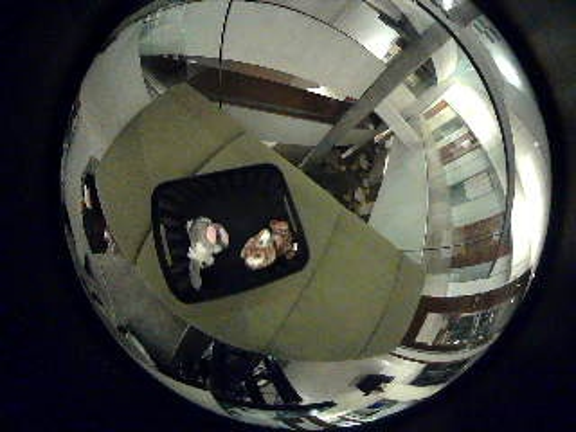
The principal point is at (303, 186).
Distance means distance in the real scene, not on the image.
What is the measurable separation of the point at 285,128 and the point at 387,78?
3657mm

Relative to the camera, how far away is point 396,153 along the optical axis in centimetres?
449.4

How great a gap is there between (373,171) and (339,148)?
1.912 metres

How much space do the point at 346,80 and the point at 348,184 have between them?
382.0 cm

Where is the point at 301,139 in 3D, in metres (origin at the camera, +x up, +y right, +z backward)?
(1.710, -0.158, -5.084)

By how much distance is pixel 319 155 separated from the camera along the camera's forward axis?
5.640 metres

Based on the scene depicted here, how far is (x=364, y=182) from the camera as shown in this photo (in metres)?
5.462

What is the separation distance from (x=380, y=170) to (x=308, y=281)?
18.616 ft

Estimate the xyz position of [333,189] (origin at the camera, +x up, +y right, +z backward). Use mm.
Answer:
(-235, 1094, -5165)

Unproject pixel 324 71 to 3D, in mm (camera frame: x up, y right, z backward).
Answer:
(2790, 477, -2714)

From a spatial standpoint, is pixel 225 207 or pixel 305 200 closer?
pixel 225 207

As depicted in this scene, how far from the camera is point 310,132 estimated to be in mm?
4930

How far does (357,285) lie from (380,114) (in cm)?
497.0

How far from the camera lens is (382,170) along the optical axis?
16.557 feet

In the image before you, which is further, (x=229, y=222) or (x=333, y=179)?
(x=333, y=179)

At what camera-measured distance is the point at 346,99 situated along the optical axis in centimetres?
431.0

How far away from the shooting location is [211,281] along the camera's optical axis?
0.288m

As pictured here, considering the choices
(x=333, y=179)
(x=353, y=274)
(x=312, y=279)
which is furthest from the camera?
(x=333, y=179)

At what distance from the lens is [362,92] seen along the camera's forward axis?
11.543ft

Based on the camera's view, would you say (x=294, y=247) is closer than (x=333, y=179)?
Yes

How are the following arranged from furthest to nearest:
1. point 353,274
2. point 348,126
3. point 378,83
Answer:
point 348,126 → point 378,83 → point 353,274

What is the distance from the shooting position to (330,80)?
3.007 meters

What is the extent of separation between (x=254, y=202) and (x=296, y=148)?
4969 millimetres
